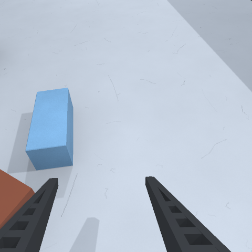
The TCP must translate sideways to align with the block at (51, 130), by 4 cm left.
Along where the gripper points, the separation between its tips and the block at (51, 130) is 5 cm.
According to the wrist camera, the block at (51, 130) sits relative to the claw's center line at 1 cm up.
